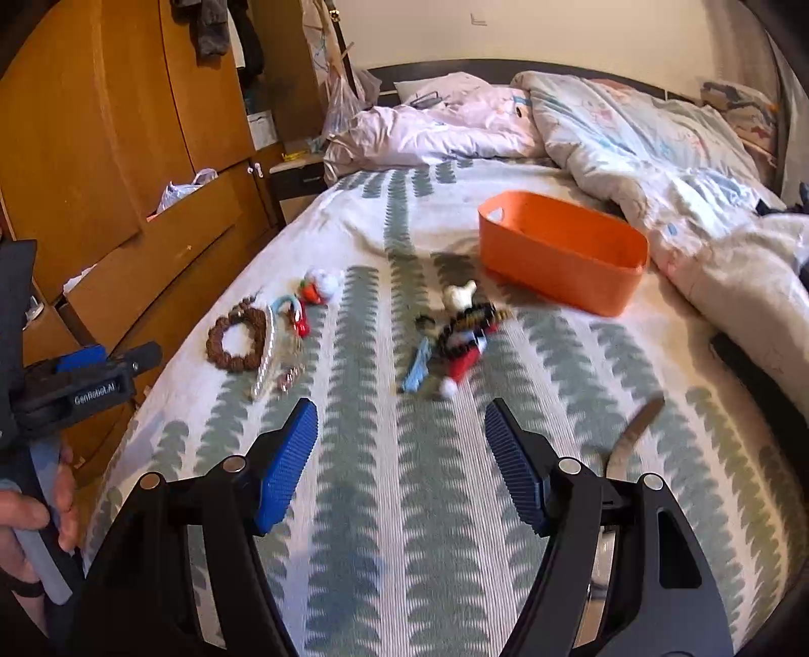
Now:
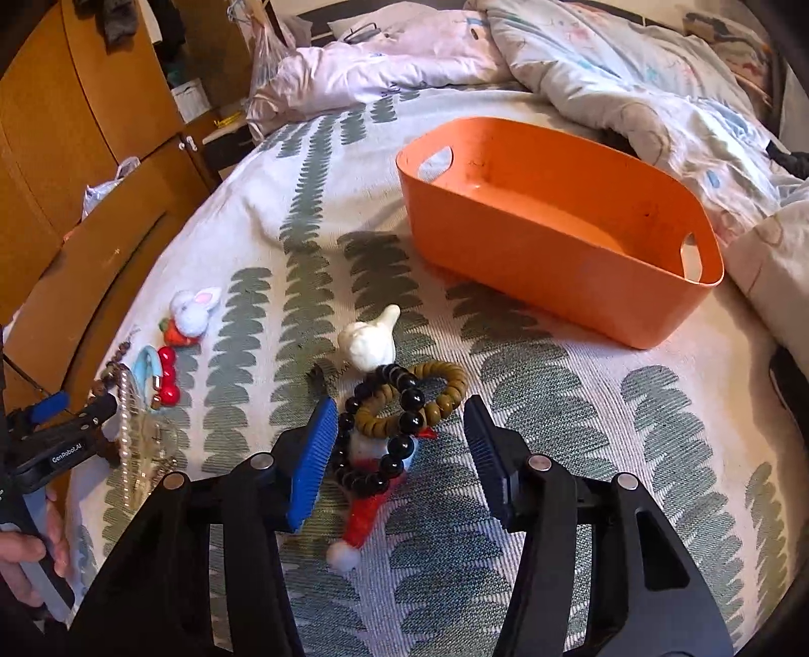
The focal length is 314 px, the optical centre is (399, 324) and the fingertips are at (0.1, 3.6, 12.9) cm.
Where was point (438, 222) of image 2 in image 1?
[499, 246]
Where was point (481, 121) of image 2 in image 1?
[522, 193]
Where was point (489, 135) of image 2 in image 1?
[526, 203]
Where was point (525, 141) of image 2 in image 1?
[547, 208]
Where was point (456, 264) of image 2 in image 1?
[507, 270]
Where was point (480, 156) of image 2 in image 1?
[519, 216]
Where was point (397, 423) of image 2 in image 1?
[478, 322]
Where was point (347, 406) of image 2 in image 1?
[444, 330]
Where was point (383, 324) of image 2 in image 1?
[468, 289]
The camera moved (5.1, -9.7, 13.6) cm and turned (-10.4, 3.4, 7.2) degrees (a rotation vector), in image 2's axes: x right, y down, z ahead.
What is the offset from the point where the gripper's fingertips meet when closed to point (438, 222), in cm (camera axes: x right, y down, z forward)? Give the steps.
Same point in image 1: (499, 246)
Lens distortion: too large to triangulate
Estimated depth ≈ 16.1 cm
Right of the camera ≈ 2.1 cm
Down from the camera ≈ -5.4 cm
Offset = (right, down, depth) − fingertips = (2.1, -5.4, 16.1) − (0.1, 3.6, 12.9) = (2.0, -9.0, 3.2) cm
Would the fingertips close on that exact spot? no
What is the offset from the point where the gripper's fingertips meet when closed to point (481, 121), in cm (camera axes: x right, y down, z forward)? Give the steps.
Same point in image 1: (522, 193)
Lens distortion: too large to triangulate
Estimated depth ≈ 20.9 cm
Right of the camera ≈ 6.6 cm
Down from the camera ≈ -16.5 cm
Offset = (right, down, depth) − fingertips = (6.6, -16.5, 20.9) − (0.1, 3.6, 12.9) = (6.5, -20.1, 8.0) cm
Would the fingertips close on that exact spot? no
